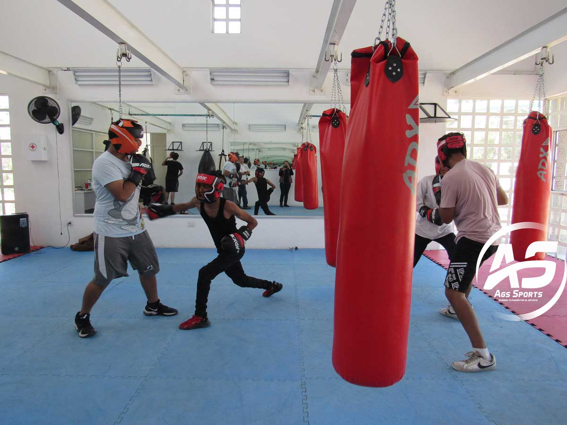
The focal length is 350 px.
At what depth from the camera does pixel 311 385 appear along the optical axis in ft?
7.83

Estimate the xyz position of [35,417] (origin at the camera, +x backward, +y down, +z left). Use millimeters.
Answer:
(-2064, 1208, 1464)

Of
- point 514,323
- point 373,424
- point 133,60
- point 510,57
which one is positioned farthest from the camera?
point 133,60

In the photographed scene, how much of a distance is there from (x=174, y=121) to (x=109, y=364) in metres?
5.48

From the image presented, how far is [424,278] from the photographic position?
482 centimetres

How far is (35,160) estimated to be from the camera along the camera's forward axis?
6219 mm

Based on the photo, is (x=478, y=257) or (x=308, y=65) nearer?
(x=478, y=257)

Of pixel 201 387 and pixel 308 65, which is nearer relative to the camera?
pixel 201 387

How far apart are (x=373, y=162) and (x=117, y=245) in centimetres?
249

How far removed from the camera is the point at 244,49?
569 centimetres

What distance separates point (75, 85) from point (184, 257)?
11.8 feet

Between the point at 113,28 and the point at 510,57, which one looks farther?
the point at 510,57

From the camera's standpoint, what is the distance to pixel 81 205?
21.9ft

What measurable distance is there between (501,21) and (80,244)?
7.52 m

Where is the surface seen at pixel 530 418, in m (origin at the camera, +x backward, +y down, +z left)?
(-2.09, 1.23, -1.47)

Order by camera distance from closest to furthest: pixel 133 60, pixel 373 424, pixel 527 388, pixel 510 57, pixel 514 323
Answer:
pixel 373 424 < pixel 527 388 < pixel 514 323 < pixel 510 57 < pixel 133 60

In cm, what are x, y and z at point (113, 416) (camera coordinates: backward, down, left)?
(-208, 121, 101)

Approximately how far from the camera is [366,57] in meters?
1.58

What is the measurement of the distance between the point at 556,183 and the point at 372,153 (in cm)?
660

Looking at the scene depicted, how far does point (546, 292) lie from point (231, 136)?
19.3 ft

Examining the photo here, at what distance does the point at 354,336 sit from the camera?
1.41 m

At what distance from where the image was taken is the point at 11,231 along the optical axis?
581cm

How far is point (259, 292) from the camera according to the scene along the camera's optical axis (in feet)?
14.0
